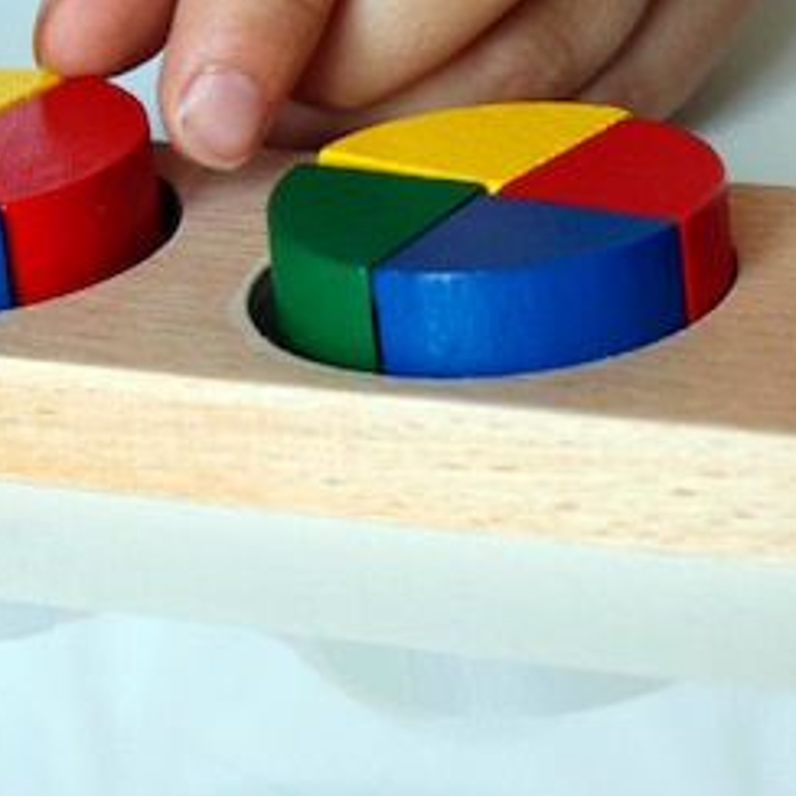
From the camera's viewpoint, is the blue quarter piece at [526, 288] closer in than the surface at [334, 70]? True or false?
True
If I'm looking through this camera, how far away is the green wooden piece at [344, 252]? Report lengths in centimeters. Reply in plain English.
40.9 cm or so.
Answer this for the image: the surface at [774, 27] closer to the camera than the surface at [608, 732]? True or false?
False
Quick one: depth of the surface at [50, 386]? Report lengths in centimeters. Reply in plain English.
About 41.6 cm.
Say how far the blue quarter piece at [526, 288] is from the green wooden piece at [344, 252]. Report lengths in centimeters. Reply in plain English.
Around 2.0 cm, point to point.
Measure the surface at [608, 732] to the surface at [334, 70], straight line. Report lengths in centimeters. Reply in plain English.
~13.5 cm
